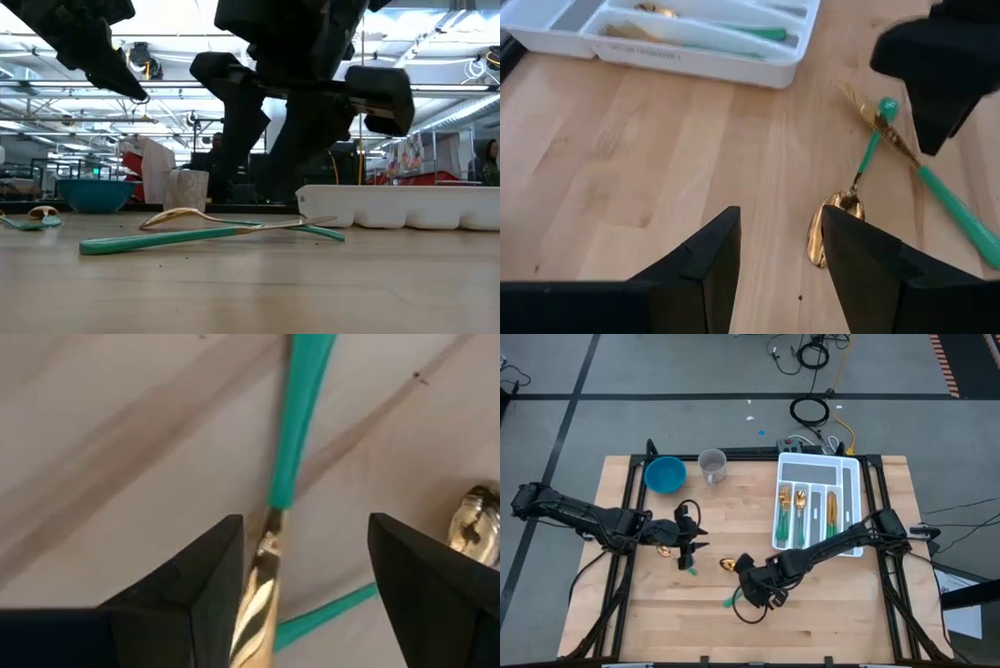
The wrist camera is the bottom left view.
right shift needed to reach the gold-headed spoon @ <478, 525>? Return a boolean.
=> true
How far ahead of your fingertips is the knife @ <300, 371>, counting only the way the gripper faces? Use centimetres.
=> 5.1 cm
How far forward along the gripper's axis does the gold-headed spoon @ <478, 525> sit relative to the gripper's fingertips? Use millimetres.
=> 56 mm
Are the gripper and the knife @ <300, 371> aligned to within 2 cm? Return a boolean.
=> false
